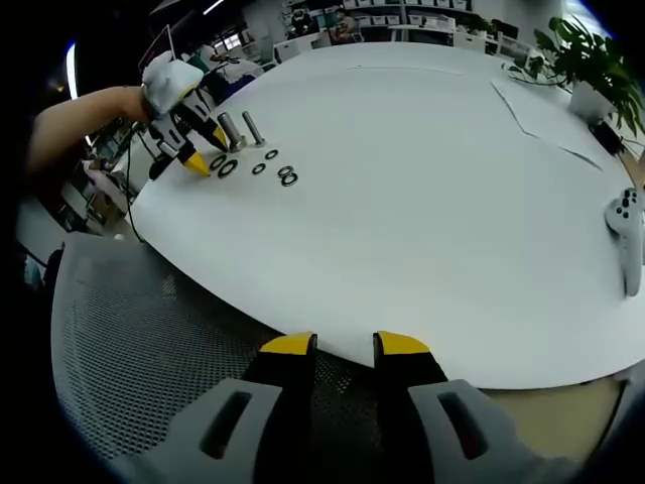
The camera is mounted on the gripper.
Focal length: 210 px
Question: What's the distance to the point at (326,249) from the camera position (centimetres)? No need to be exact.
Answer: 17 centimetres

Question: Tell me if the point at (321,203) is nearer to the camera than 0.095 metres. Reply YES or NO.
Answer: NO

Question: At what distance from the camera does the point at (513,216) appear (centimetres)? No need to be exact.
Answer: 14 centimetres

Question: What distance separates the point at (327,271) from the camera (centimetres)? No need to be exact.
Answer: 16 centimetres

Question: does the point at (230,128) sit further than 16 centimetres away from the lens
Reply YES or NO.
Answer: YES

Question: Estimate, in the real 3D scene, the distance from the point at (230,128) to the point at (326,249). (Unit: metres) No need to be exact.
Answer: 0.26 metres

